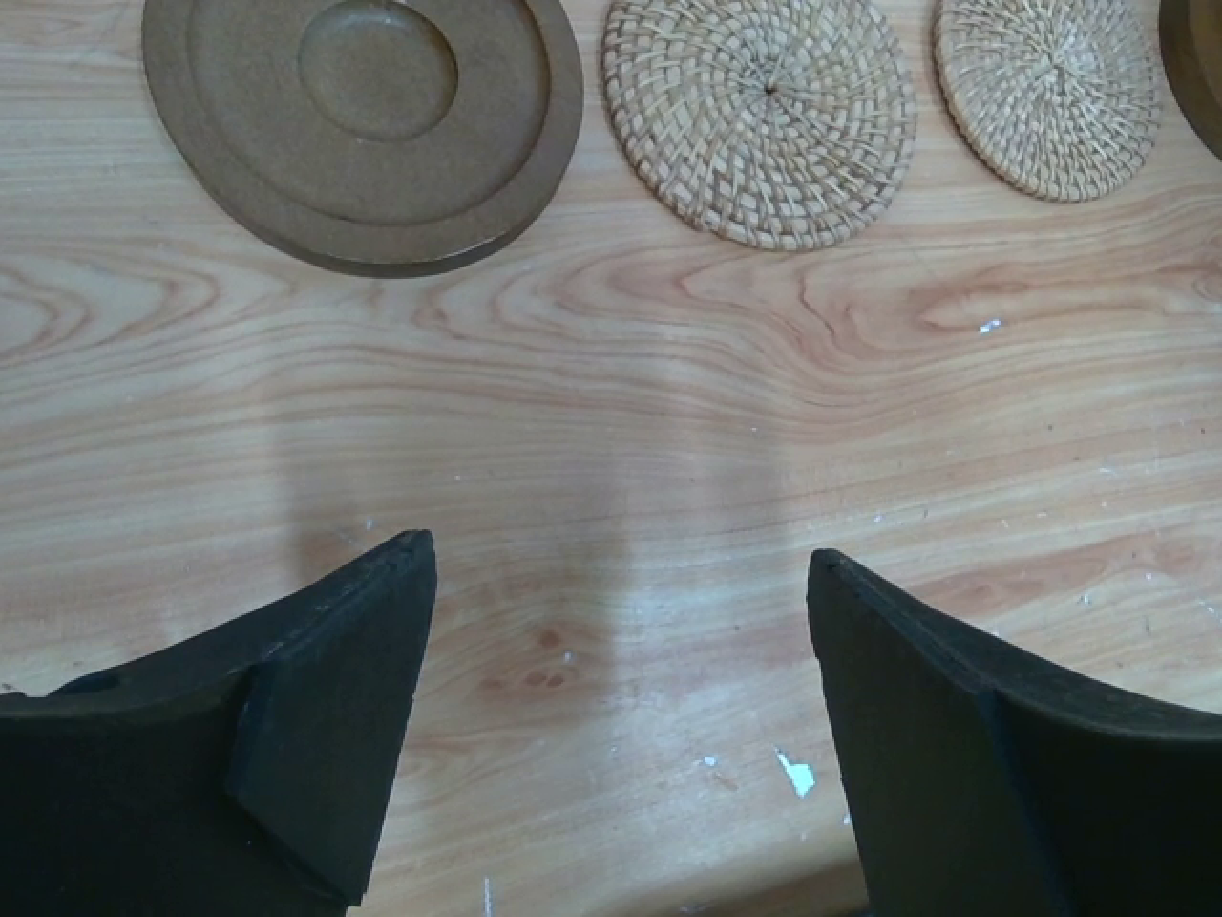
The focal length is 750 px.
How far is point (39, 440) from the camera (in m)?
0.174
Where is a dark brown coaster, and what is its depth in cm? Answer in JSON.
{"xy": [363, 115], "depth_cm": 19.7}
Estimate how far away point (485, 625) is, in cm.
19.7
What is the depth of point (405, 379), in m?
0.198
